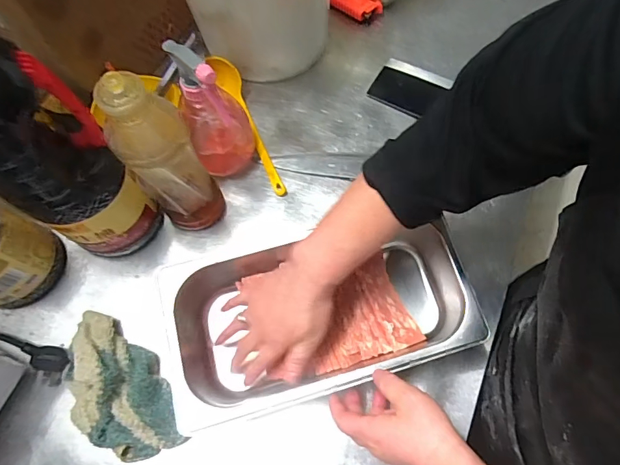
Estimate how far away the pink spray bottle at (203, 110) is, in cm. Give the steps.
Edge pixels: (171, 40), (227, 178)
Real size ≈ 17.0 cm
Size in the image = sqrt((227 - 171)^2 + (178 - 40)^2) = 149 px
Focal length ≈ 440 px
Distance from the camera = focal length * real size / size in the image = 440 * 17.0 / 149 = 50.2 cm
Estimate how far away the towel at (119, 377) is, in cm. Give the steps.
Edge pixels: (93, 311), (138, 462)
Real size ≈ 16.6 cm
Size in the image = sqrt((138 - 93)^2 + (462 - 311)^2) = 158 px
Distance from the camera = focal length * real size / size in the image = 440 * 16.6 / 158 = 46.2 cm
